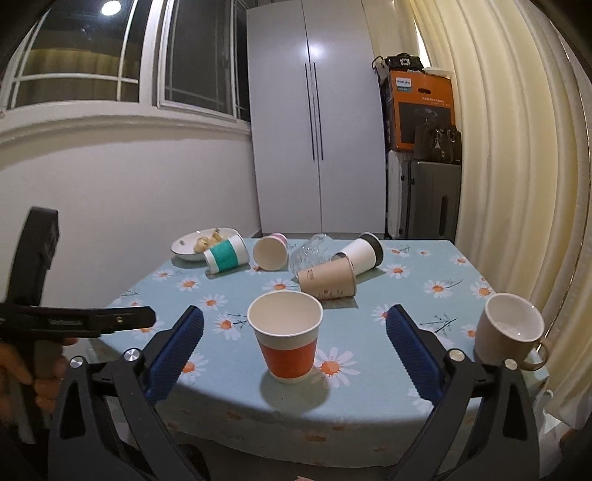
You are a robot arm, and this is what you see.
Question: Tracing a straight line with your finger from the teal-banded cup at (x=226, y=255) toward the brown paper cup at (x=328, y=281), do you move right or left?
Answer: right

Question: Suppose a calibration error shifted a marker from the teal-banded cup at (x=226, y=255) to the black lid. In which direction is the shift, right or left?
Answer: right

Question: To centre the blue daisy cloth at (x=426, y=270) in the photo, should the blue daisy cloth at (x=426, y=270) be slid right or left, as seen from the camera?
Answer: left

